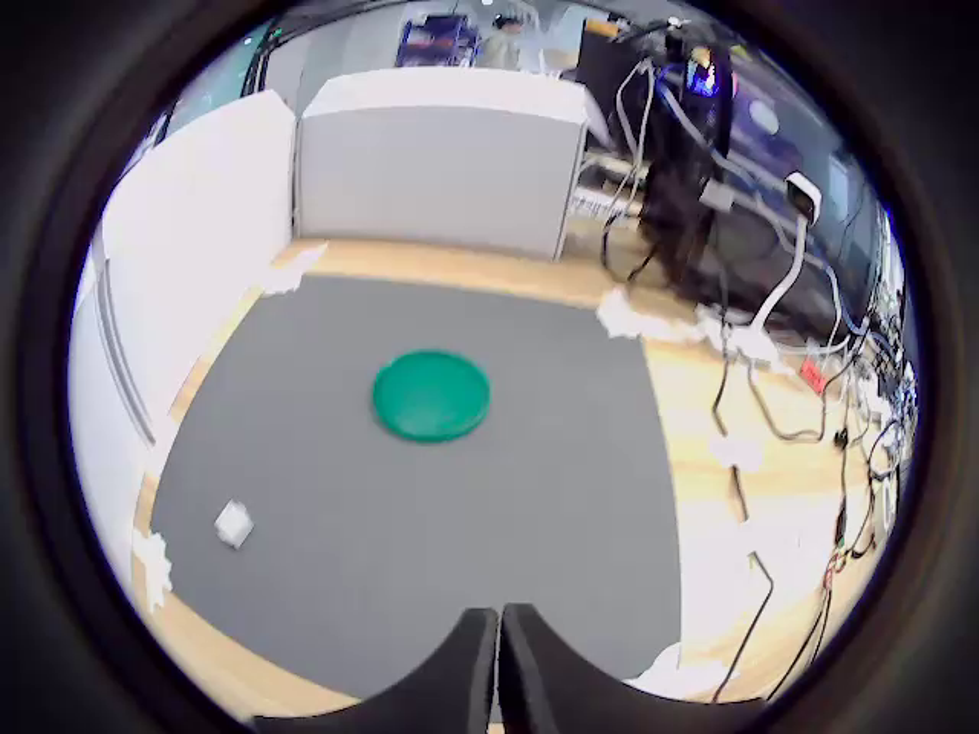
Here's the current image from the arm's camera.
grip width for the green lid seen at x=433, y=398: 8.6 cm.
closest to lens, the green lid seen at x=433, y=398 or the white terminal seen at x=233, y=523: The white terminal.
